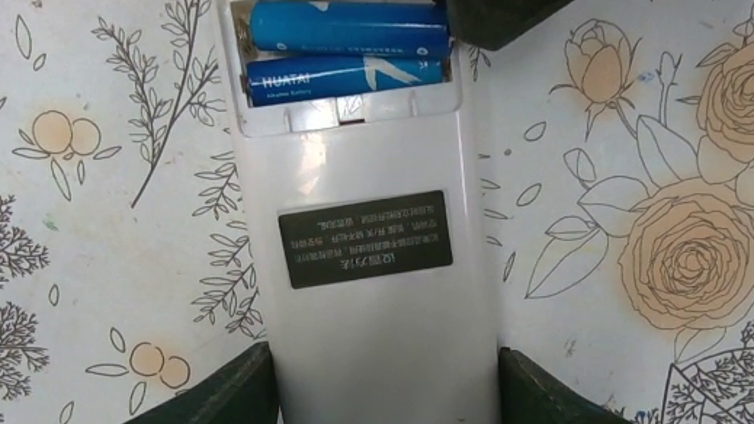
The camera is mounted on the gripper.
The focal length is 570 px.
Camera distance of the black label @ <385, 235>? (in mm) about 127 millimetres
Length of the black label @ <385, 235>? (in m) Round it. about 0.04 metres
